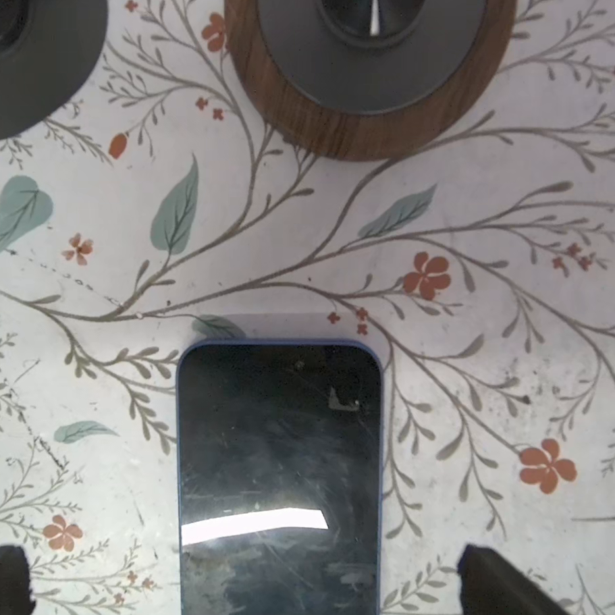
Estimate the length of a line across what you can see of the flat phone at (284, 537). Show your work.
Actual size: about 7.0 cm
Edge pixels: (181, 537), (379, 537)
Size in the image = 379 - 181 = 198 px
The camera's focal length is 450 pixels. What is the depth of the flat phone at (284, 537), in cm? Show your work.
Depth = focal length * actual size / size in the image = 450 * 7.0 / 198 = 15.9 cm
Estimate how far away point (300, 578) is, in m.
0.16
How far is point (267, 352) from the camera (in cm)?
15.5
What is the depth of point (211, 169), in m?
0.16
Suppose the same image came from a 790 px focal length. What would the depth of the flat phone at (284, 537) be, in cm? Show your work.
Depth = focal length * actual size / size in the image = 790 * 7.0 / 198 = 27.9 cm
